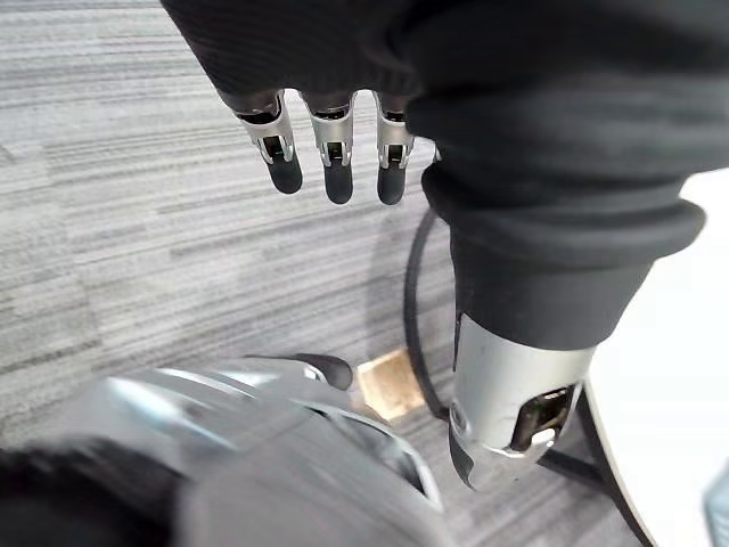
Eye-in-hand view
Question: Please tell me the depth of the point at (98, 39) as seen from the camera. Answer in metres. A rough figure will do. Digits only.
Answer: 0.49

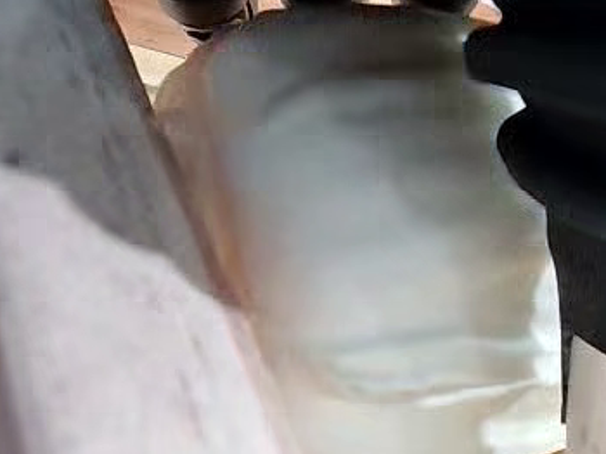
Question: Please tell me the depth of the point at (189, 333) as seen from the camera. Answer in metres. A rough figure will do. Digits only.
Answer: 0.07

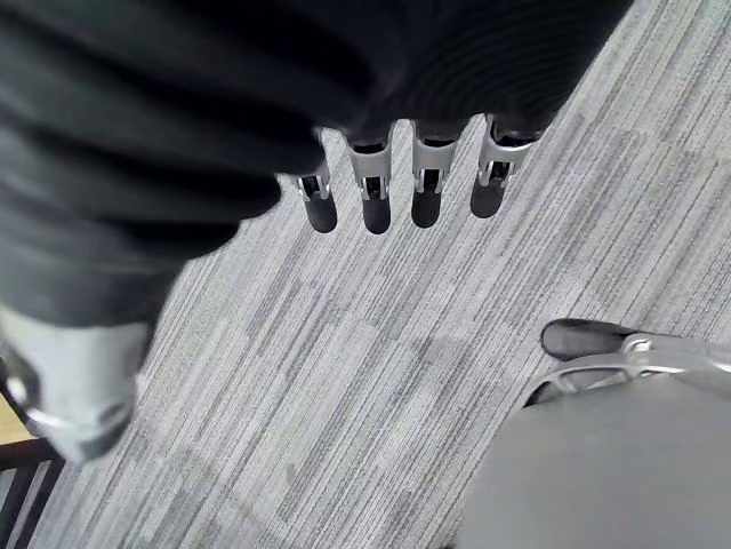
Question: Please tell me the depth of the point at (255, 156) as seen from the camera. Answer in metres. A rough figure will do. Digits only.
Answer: 0.07

